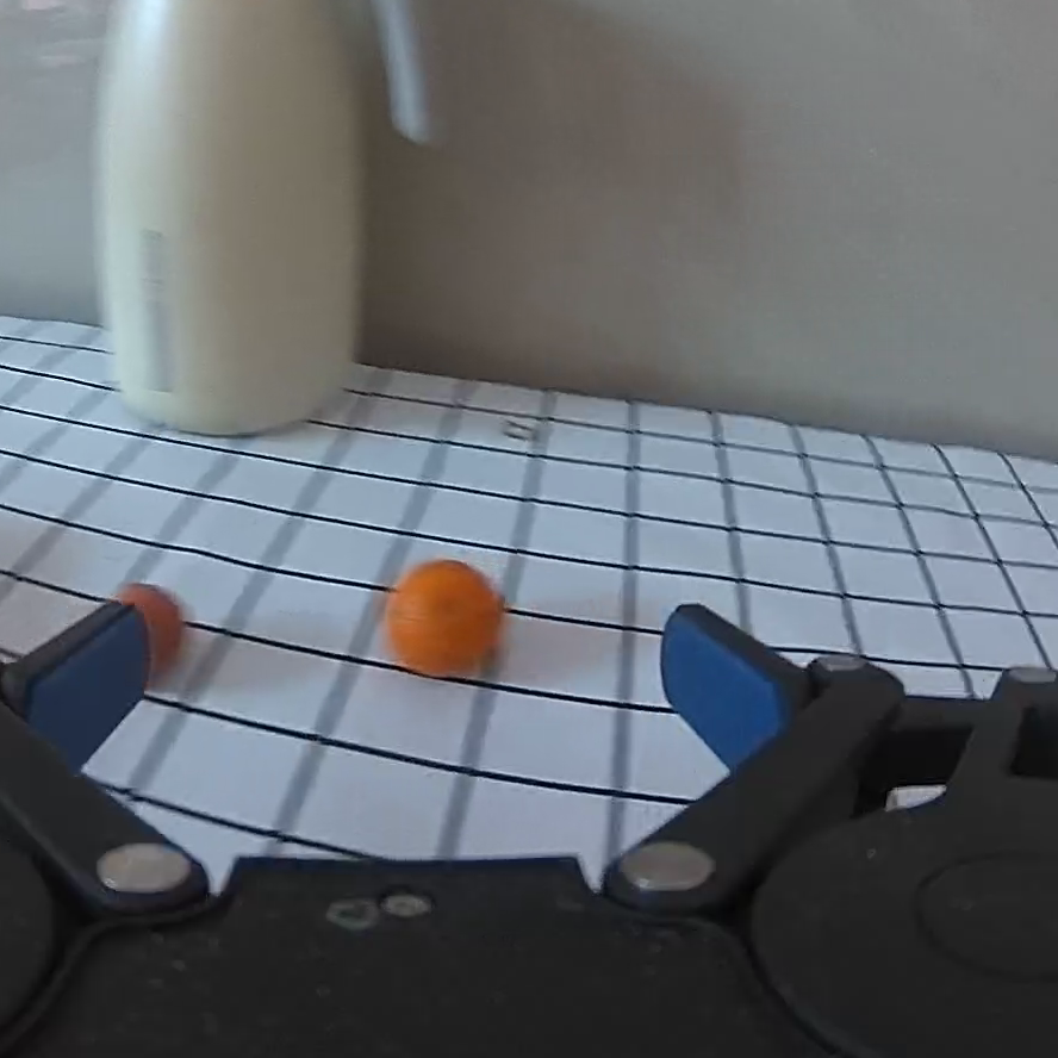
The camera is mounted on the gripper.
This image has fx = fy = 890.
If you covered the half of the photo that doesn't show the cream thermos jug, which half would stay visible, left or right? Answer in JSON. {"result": "left"}
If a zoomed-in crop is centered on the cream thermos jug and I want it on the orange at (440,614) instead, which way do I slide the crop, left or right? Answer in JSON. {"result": "right"}
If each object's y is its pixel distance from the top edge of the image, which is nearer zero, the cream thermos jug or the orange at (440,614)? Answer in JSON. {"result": "the cream thermos jug"}
